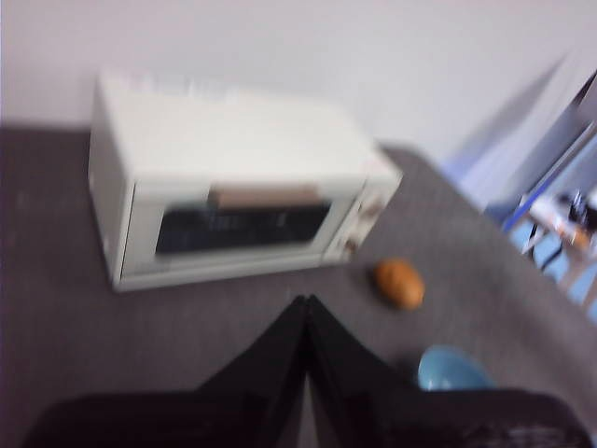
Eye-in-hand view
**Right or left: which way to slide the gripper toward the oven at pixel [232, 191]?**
left

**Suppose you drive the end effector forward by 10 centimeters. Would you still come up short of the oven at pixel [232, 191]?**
Yes

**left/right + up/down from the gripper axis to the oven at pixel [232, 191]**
7.9 centimeters to the left, then 5.4 centimeters down

